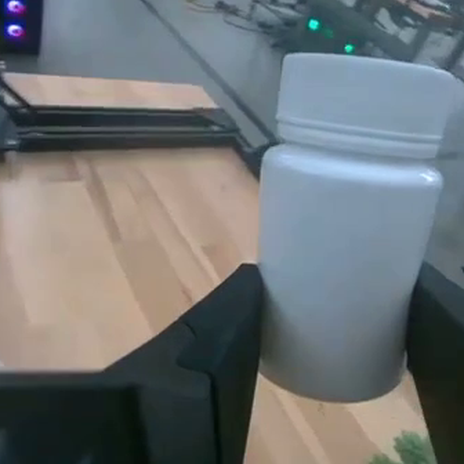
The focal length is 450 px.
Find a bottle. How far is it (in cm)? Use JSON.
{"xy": [352, 184], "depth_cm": 8.2}
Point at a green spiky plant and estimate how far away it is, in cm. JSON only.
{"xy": [413, 448], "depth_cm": 32.9}
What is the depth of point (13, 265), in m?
0.410
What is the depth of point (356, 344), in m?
0.092
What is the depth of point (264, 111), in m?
2.906
